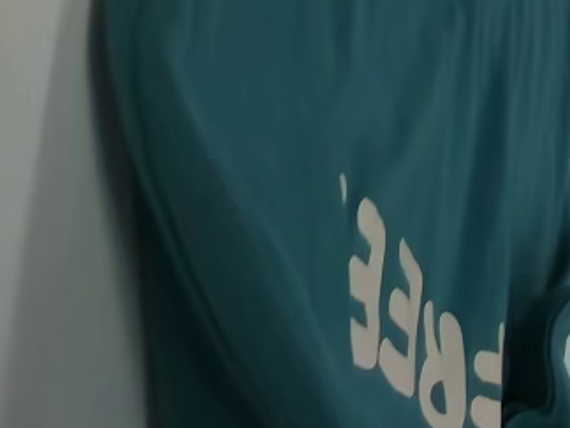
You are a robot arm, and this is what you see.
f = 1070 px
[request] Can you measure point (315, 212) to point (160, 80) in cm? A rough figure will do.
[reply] Roughly 10cm
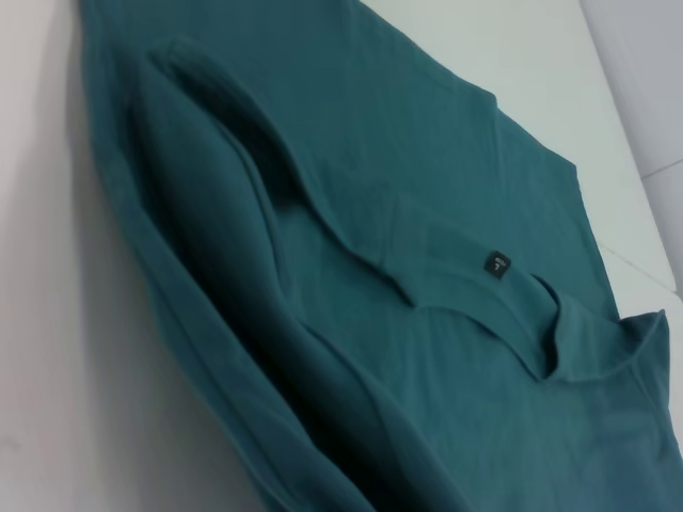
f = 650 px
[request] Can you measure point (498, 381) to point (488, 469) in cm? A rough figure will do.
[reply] Roughly 6cm
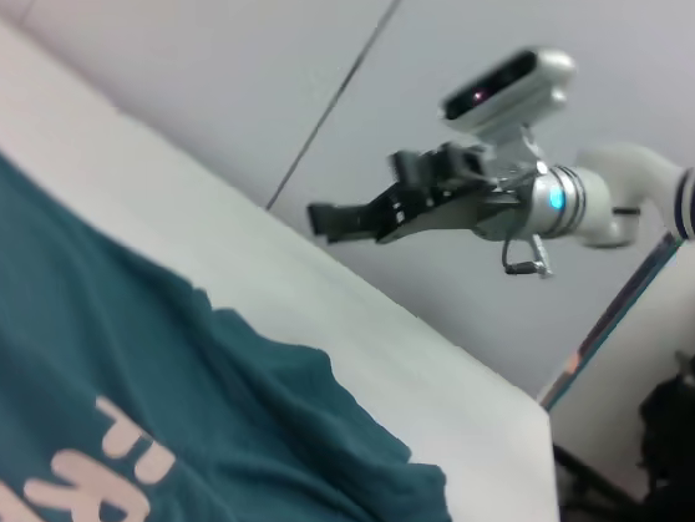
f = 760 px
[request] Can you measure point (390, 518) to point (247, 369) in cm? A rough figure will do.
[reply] Roughly 12cm
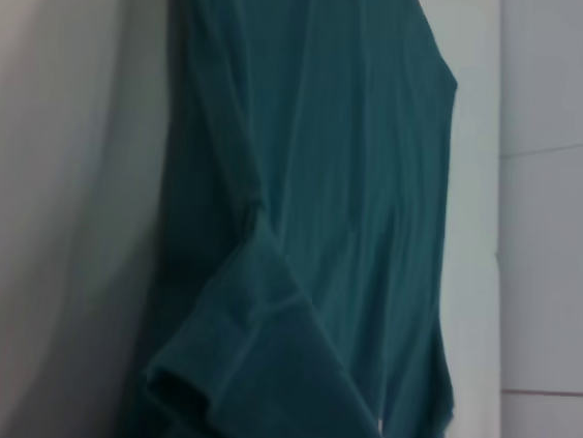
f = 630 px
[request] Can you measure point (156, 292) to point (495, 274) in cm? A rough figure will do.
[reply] Roughly 76cm
